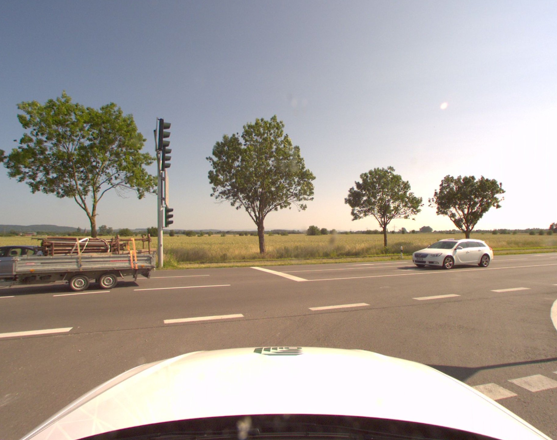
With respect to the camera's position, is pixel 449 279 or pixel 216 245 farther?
pixel 216 245

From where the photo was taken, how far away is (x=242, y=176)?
2514 centimetres

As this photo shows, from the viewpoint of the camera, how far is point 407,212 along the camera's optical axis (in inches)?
1271

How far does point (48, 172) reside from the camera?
22905 millimetres

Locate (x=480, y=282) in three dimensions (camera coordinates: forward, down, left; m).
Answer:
(10.29, 2.15, -7.02)

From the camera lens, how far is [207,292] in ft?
27.9

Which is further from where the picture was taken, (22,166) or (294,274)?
(22,166)

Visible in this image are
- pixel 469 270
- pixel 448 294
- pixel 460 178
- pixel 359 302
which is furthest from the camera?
pixel 460 178

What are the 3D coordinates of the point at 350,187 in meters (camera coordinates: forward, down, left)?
(33.60, -3.54, -8.07)

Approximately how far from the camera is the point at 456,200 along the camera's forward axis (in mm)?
38075

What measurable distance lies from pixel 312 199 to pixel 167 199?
1433 centimetres

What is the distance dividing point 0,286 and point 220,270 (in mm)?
8522

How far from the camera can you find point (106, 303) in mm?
6889

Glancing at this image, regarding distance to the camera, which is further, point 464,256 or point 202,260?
point 202,260

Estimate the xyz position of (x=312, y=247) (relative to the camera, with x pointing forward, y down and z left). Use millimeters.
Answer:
(33685, 3158, -3905)

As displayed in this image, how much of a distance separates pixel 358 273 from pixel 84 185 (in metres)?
24.8

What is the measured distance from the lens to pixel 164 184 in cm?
1670

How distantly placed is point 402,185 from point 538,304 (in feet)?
91.3

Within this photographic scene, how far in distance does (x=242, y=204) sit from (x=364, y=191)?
14405mm

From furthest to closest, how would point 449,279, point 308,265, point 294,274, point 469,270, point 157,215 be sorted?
point 308,265 → point 157,215 → point 469,270 → point 294,274 → point 449,279

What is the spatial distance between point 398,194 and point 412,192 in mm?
2829

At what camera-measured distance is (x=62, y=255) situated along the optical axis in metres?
8.73

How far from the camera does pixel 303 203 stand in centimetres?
2862
